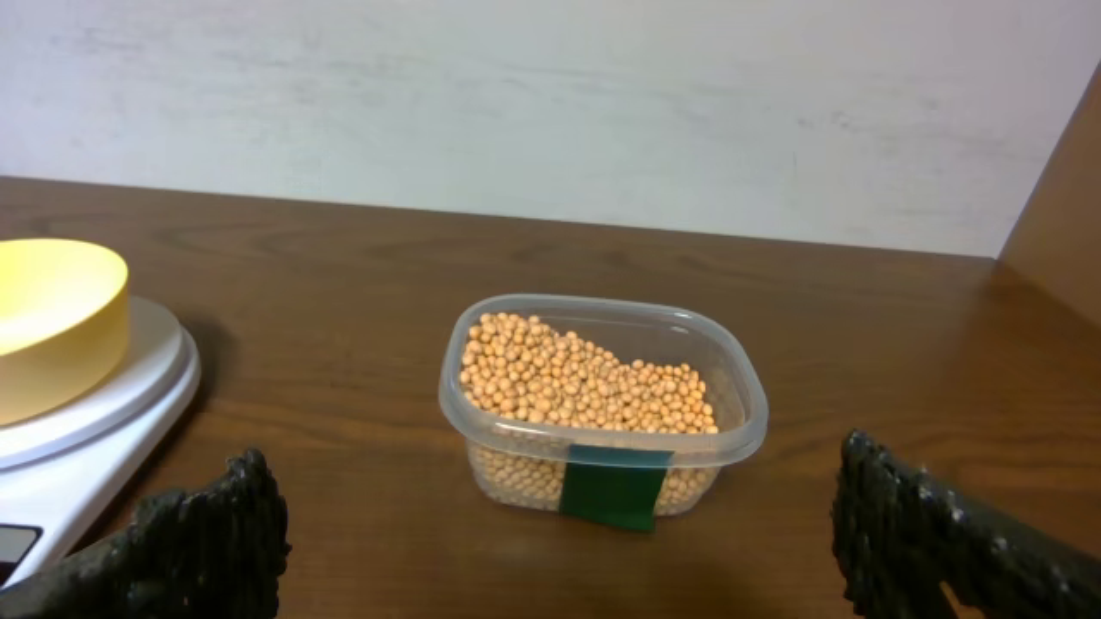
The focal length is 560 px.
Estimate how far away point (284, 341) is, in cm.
39.4
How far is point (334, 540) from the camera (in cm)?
26.7
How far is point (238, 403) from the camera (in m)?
0.339
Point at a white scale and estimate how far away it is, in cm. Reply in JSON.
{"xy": [74, 449], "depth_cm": 26.8}
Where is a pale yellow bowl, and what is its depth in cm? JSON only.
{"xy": [62, 275], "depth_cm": 30.8}
